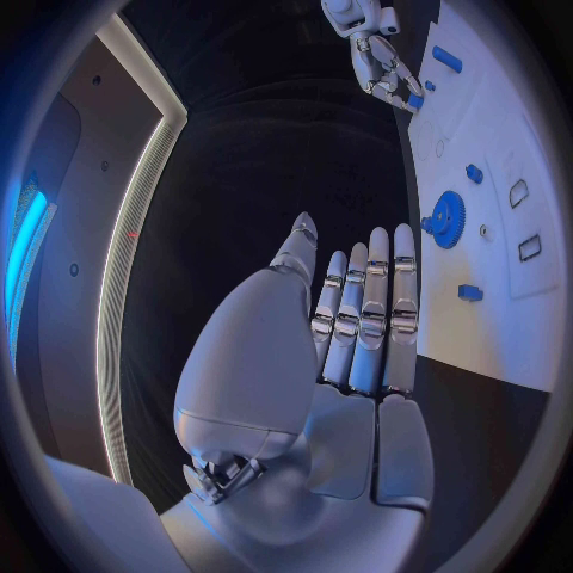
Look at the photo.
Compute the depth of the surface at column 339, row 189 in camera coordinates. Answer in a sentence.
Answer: That's 20.0 inches.
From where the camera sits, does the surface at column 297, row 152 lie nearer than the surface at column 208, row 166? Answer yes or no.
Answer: Yes.
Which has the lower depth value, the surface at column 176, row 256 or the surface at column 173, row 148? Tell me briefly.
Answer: Going with the surface at column 176, row 256.
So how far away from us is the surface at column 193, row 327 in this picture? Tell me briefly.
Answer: Close to 23.8 inches.
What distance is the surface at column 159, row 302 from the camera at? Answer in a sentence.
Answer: I'd say 26.6 inches.
